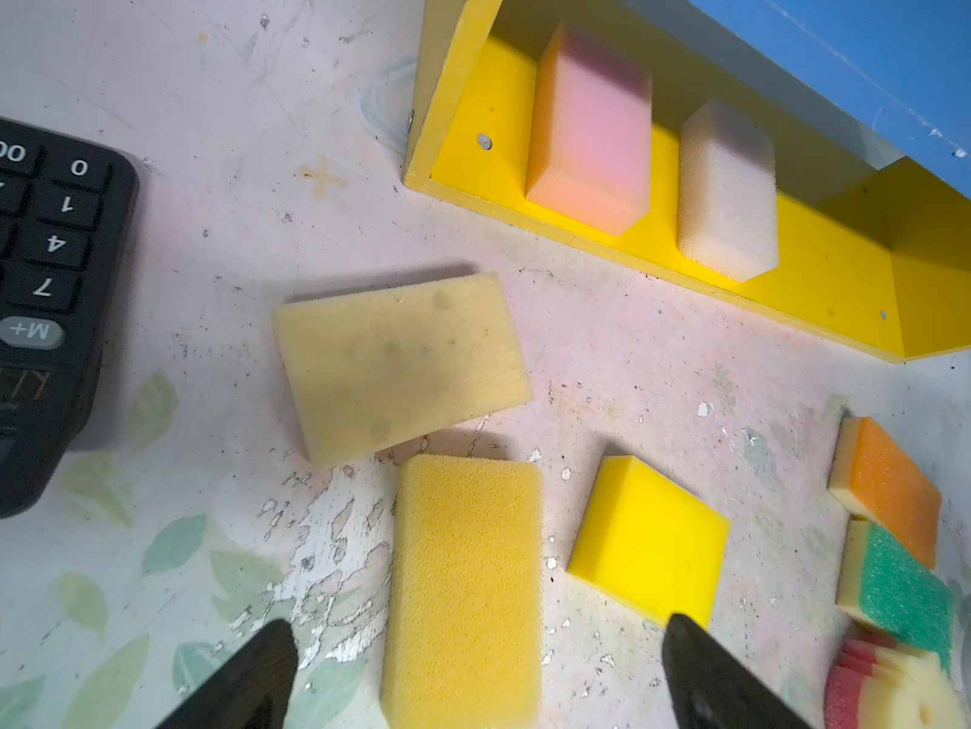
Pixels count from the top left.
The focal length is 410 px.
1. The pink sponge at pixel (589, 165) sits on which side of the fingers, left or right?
right
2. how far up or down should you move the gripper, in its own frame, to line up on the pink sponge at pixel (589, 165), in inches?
up: 3.7 in
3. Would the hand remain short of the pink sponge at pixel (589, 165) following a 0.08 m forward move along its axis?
yep
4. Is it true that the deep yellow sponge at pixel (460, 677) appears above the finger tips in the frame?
nope
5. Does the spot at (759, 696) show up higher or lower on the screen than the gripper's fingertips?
lower
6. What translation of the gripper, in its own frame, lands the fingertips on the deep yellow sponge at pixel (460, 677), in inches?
left: 0.2 in / down: 3.6 in / forward: 1.9 in
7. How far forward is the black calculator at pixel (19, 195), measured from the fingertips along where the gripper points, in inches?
4.3 in
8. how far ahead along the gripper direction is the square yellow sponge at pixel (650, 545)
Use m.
0.108 m
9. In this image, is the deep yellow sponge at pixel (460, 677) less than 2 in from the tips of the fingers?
nope
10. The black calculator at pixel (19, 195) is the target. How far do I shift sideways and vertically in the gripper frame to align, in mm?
left: 167 mm / up: 83 mm
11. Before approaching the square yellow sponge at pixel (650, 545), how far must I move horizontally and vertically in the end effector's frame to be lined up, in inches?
right: 4.0 in / down: 3.3 in
